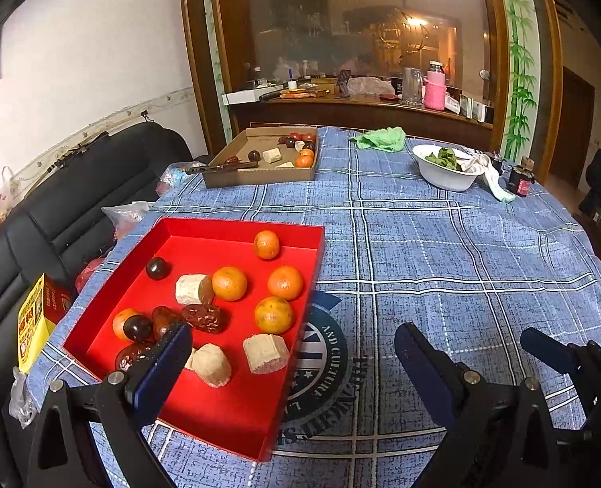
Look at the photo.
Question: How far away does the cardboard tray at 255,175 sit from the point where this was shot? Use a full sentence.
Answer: The z-distance from the camera to the cardboard tray at 255,175 is 0.413 m.

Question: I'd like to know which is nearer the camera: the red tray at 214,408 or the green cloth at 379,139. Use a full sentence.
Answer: Of the green cloth at 379,139 and the red tray at 214,408, the one nearer the lens is the red tray.

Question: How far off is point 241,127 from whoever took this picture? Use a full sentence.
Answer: Measured from the camera, point 241,127 is 1.171 m away.

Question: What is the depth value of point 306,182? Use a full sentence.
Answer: The range from the camera to point 306,182 is 0.403 m.

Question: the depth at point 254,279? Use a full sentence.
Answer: Point 254,279 has a depth from the camera of 0.264 m.

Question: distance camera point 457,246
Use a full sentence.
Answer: Point 457,246 lies at roughly 0.284 m from the camera.

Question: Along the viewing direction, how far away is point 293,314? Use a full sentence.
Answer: Point 293,314 sits 0.223 m from the camera.

